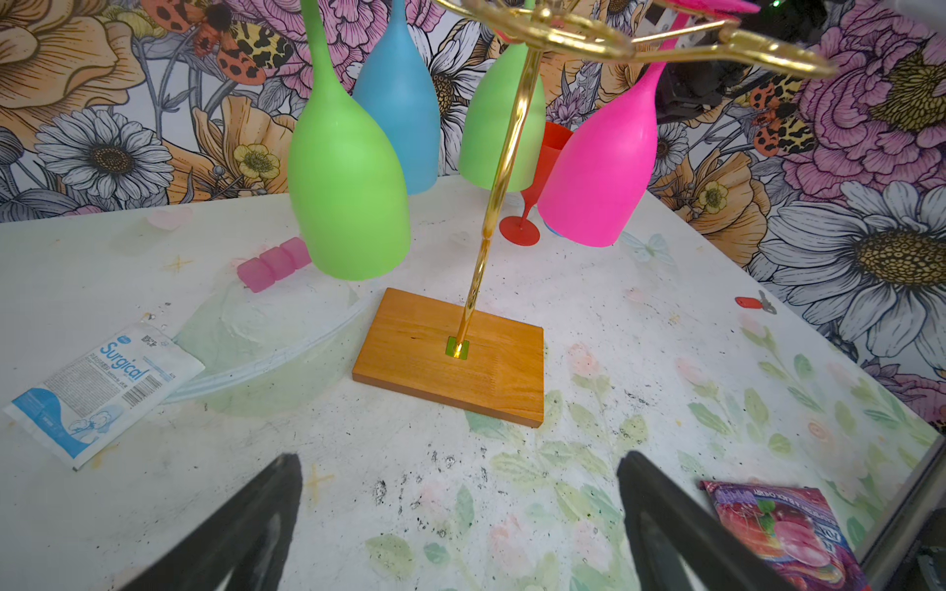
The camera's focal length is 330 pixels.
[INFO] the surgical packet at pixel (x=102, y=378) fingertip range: 42.1 cm
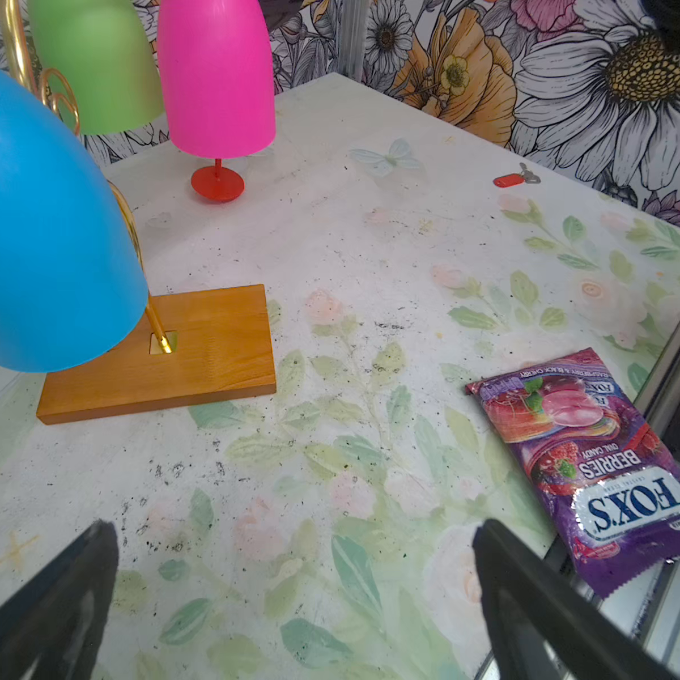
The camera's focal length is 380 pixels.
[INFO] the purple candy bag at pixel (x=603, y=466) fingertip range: 32.2 cm
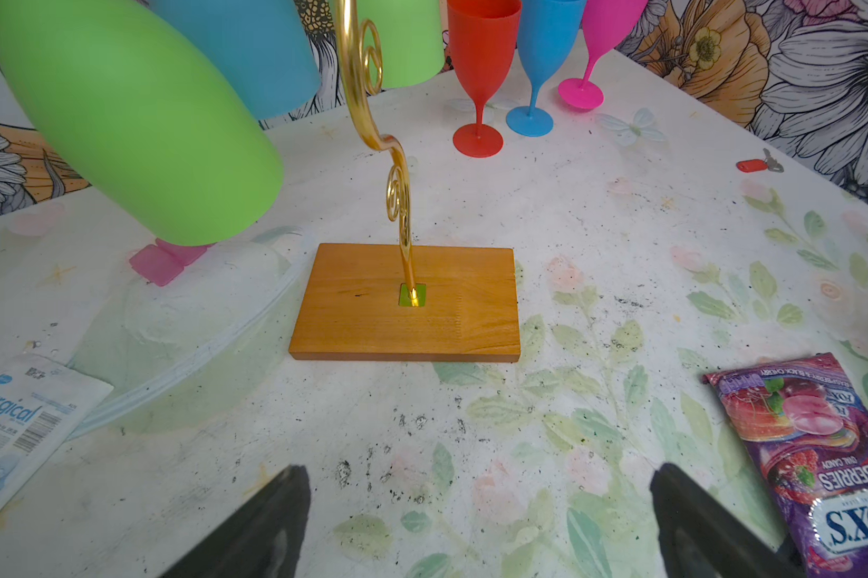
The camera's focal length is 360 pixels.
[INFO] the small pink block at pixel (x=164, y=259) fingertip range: 44.5 cm
